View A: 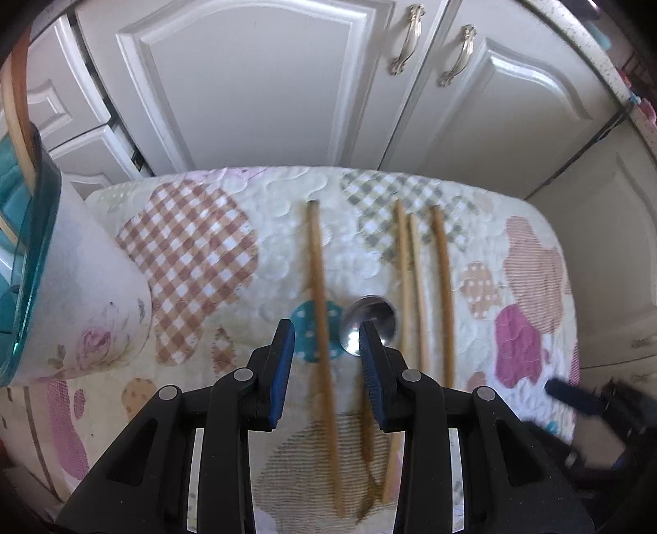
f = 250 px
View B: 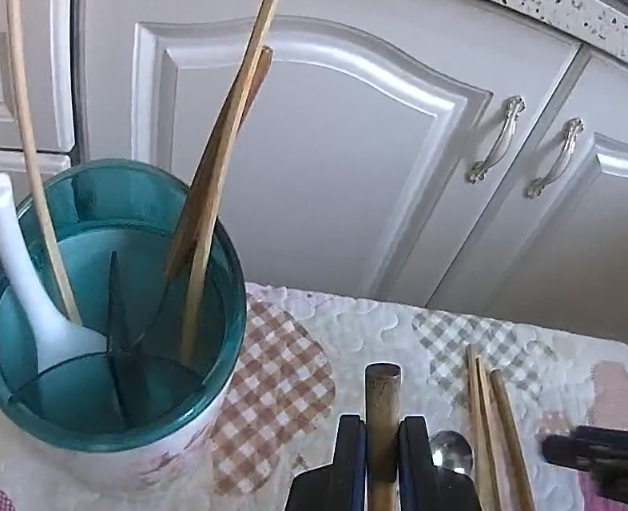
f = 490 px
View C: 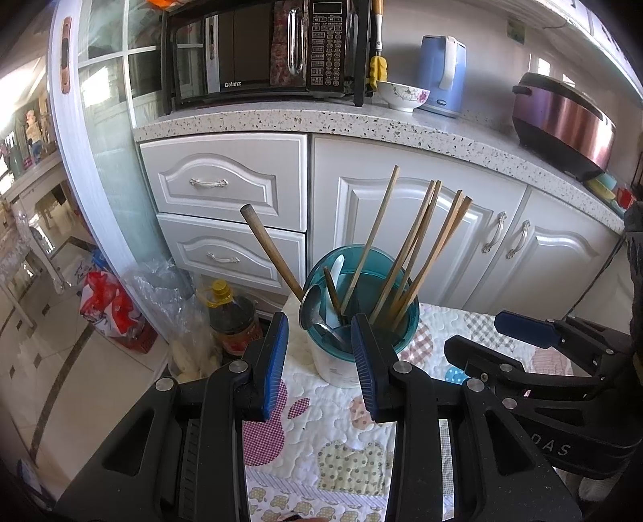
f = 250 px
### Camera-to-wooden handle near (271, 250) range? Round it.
roughly 18 cm

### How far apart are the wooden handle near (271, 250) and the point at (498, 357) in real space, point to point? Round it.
roughly 16 cm

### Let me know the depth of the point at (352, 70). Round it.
roughly 37 cm

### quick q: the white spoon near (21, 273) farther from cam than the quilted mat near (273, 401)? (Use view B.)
nope

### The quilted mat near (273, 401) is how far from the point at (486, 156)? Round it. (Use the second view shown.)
roughly 32 cm

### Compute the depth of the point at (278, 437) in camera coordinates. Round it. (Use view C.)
roughly 24 cm

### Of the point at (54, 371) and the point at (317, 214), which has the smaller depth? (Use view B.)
the point at (54, 371)

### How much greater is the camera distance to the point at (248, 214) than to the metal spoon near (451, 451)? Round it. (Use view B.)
roughly 25 cm

